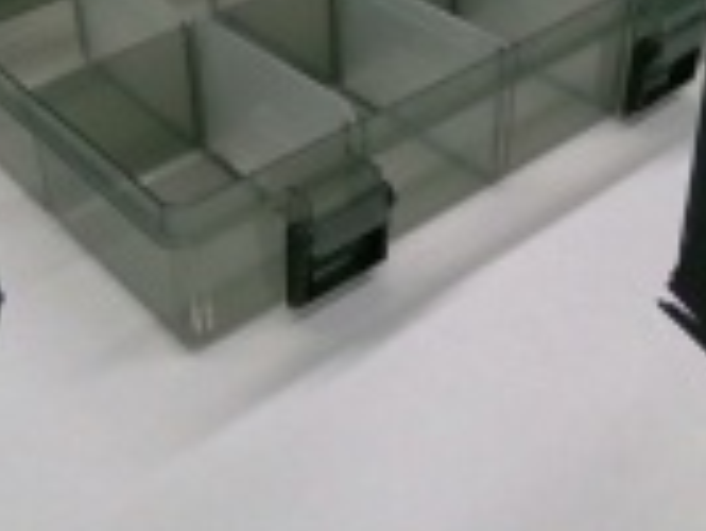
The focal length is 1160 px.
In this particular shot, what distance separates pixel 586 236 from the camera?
0.941 ft

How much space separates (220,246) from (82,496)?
0.06m

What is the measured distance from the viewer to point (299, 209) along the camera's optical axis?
246 millimetres

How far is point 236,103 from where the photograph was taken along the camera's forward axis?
0.29 m

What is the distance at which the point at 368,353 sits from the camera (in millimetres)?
258

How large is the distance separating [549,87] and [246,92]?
7.8 centimetres

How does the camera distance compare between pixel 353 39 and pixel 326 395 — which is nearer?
pixel 326 395

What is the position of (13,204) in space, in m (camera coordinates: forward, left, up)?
(0.299, 0.090, 0.016)

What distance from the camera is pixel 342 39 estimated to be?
323 mm

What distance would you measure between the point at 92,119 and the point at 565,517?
146mm

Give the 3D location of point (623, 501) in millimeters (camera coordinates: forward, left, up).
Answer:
(228, -51, -44)

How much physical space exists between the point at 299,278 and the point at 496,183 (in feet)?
0.24

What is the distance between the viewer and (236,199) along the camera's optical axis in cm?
23.5

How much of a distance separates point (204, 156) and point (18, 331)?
2.91 inches

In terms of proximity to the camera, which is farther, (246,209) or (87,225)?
(87,225)

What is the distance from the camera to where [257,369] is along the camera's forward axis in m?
0.26

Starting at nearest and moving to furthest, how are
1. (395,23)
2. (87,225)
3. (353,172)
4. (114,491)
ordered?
(114,491) < (353,172) < (87,225) < (395,23)

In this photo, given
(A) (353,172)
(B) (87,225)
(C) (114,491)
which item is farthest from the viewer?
(B) (87,225)

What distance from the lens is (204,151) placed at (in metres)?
0.31

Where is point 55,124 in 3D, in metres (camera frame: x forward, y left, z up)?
(0.254, 0.067, 0.032)

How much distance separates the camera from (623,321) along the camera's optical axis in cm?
26.5

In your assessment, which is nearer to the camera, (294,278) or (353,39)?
(294,278)

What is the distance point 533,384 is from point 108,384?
91 mm
